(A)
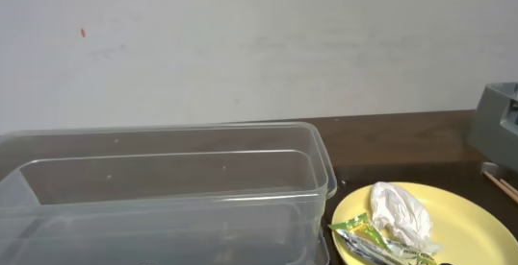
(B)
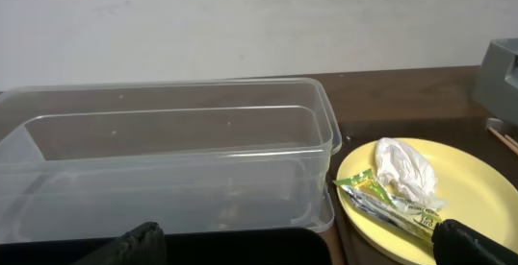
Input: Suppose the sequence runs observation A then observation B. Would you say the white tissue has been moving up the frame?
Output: yes
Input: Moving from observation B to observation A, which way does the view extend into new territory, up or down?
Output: up
